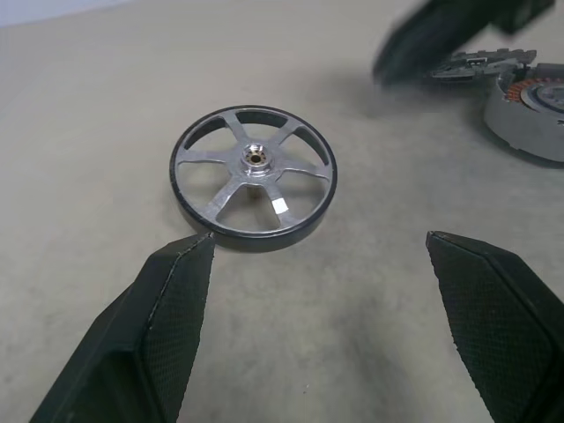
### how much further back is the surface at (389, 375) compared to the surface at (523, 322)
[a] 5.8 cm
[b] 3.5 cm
a

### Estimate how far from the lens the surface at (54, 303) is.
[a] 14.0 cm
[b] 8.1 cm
a

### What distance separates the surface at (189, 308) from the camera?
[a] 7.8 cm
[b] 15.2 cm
a

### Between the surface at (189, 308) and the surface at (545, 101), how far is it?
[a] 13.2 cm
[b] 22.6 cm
b

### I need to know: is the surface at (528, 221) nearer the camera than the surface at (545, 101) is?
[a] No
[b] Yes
b

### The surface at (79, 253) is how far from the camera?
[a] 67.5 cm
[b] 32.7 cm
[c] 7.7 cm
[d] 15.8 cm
d

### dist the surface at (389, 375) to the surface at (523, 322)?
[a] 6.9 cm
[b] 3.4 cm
a

